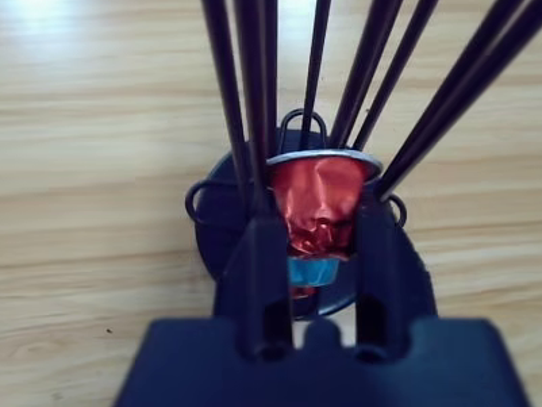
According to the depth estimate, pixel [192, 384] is 5.1 centimeters from the camera.
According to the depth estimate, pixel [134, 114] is 24.9 centimeters from the camera.
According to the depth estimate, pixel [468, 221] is 22.9 centimeters from the camera.
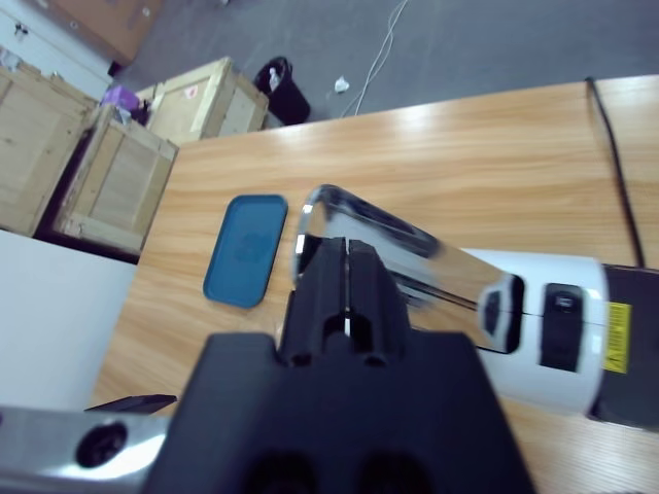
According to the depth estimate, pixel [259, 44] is 224.1 centimeters from the camera.
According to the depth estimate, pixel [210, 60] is 254.3 centimeters from the camera.
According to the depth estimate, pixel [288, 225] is 58.9 centimeters from the camera.
